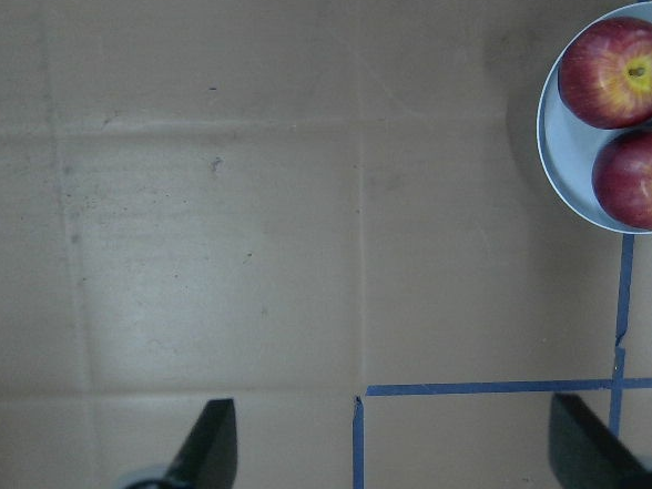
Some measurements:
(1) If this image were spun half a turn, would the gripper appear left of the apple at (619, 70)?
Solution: No
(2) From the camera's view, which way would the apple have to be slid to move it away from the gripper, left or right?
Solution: Right
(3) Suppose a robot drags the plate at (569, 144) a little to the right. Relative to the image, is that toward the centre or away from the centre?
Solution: Away from the centre
